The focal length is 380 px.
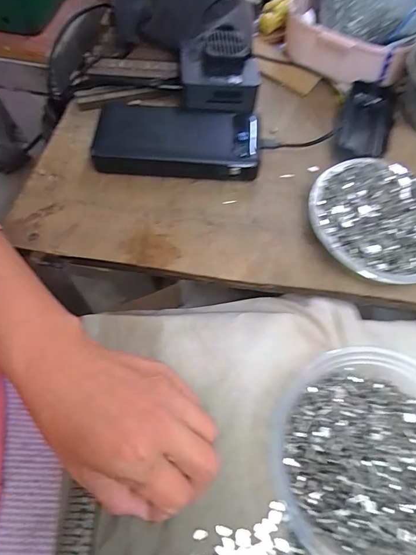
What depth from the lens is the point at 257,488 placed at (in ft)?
0.892

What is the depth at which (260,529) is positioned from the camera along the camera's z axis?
26.1 centimetres

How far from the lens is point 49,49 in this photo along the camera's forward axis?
1.598 ft

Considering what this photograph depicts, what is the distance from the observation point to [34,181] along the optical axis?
13.62 inches

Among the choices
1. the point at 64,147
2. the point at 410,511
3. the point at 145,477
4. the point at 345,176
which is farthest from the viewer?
the point at 64,147

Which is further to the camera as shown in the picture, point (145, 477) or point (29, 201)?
point (29, 201)

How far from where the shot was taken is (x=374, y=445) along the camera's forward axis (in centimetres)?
24.3

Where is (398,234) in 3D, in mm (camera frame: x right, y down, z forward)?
(157, -36, 304)

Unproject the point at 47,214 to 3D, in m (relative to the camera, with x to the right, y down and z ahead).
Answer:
(-0.138, -0.055, 0.332)

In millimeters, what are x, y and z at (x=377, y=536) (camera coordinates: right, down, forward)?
(102, 153, 240)

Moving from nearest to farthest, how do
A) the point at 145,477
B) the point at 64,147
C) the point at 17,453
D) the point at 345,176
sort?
1. the point at 145,477
2. the point at 17,453
3. the point at 345,176
4. the point at 64,147

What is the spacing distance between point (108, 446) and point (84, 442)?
1.5cm

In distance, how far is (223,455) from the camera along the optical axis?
0.913 ft

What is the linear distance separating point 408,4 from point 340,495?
445mm

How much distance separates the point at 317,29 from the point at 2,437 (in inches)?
17.97

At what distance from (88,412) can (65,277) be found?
16.1cm

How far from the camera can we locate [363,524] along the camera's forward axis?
0.239 metres

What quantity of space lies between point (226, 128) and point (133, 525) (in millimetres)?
316

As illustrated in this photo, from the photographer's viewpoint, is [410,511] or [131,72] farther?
[131,72]

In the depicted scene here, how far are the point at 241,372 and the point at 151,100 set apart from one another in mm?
276

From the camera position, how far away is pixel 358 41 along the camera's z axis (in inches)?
14.60

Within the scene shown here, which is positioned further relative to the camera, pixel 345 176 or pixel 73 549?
pixel 345 176

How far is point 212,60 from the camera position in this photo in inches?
13.54
